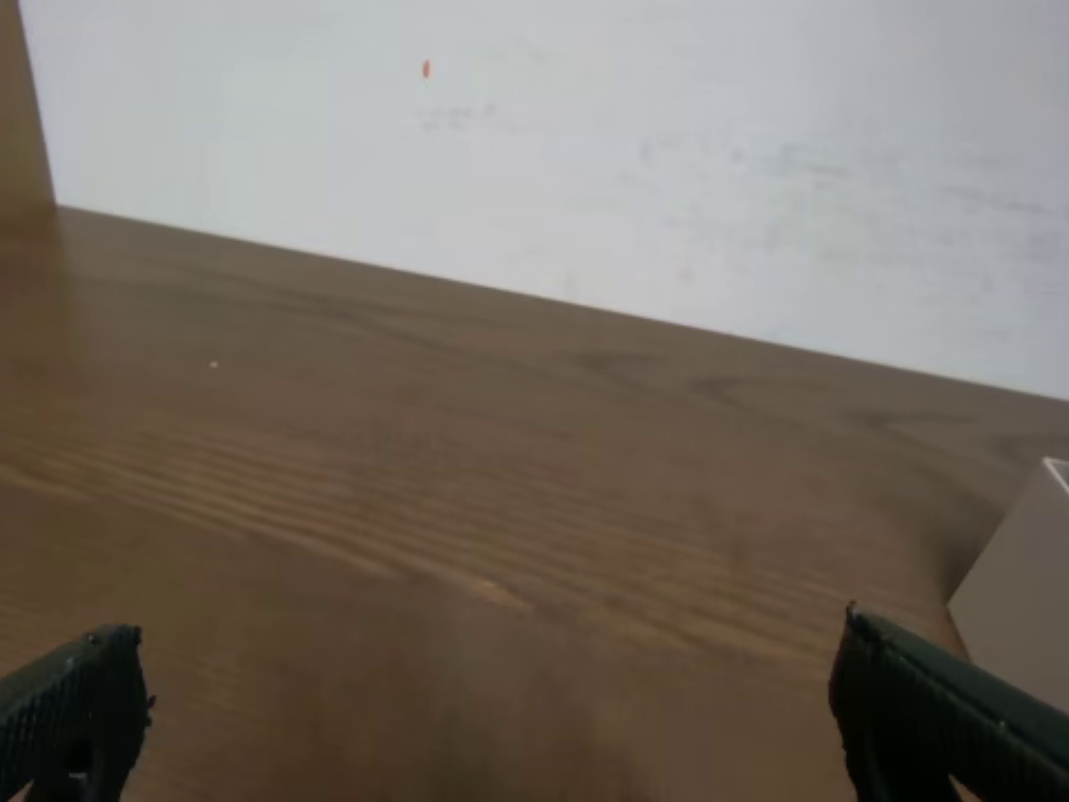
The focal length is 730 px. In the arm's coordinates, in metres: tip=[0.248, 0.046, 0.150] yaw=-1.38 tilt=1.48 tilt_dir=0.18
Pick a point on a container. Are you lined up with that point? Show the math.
Container: at (1047, 591)
Spot straight below the gripper: below the image
Gap right in the image ≈ 0.242 m
Gap up in the image ≈ 0.139 m
Image right, in the arm's axes = (cos(yaw), sin(yaw)) = (cos(-1.38), sin(-1.38)) = (0.190, -0.982)
Image up, in the arm's axes = (-sin(yaw), cos(yaw)) = (0.982, 0.190)
Move = gap right * image right + gap up * image up = 0.242 * (0.190, -0.982) + 0.139 * (0.982, 0.190) = (0.182, -0.211) m
New position = tip + move = (0.248, 0.046) + (0.182, -0.211) = (0.430, -0.165) m
Distance to move = sqrt(0.182^2 + (-0.211)^2) = 0.279 m
Lined up (within 0.02 m)? 0.279 >= 0.02, so no
